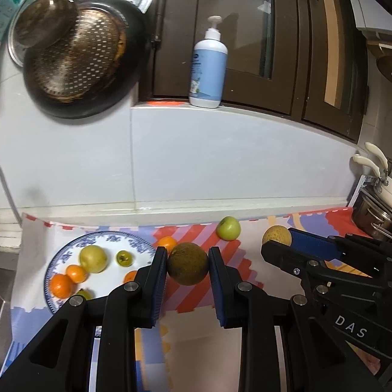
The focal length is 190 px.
Looking through the camera, the dark brown-green round fruit at x=187, y=263 is about 10.7 cm away.
The distance from the pear at x=276, y=235 to the blue-patterned plate at x=113, y=240 is 30.2 cm.
The spot at pixel x=255, y=232 sits deeper in the scene than the yellow apple at x=93, y=258, by 15.5 cm.
Relative to the camera, the pear at x=276, y=235 sits at a depth of 14.5 cm.
The green apple at x=229, y=228 has a depth from the camera of 35.6 cm.
